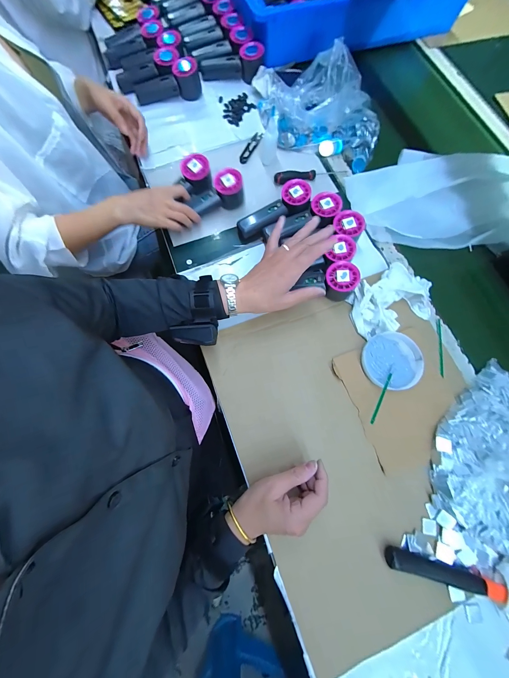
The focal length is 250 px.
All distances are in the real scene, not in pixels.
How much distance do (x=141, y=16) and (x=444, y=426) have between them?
1.132m

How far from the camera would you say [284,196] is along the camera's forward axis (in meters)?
0.489

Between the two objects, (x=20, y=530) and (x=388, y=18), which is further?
(x=388, y=18)

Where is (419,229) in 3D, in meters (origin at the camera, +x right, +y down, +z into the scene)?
(0.345, -0.228, 0.521)

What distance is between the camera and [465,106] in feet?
2.182

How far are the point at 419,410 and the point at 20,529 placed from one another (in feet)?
1.647

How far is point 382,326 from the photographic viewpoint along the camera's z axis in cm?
44.8

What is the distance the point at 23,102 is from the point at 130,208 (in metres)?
0.214

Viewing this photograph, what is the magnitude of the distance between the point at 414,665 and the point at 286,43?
3.980 ft

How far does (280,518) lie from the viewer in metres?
0.317

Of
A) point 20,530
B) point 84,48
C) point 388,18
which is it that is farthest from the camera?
point 84,48

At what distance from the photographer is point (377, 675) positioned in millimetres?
330

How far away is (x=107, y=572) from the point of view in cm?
17.6

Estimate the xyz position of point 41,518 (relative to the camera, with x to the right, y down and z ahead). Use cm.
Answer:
(-12.0, 10.1, 14.1)

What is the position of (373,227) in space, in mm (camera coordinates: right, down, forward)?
(243, -229, 512)

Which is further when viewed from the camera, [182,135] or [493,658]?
[182,135]

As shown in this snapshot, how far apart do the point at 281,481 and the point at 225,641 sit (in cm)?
99.2

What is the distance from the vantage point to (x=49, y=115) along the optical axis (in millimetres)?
430

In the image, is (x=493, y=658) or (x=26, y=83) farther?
(x=26, y=83)

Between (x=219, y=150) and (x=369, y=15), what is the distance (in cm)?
52.8

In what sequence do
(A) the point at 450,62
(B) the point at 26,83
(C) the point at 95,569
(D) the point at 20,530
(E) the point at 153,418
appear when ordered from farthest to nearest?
(A) the point at 450,62 > (B) the point at 26,83 > (E) the point at 153,418 > (C) the point at 95,569 > (D) the point at 20,530

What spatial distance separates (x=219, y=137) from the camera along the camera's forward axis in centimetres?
58.9

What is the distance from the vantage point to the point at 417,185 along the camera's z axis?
508 mm
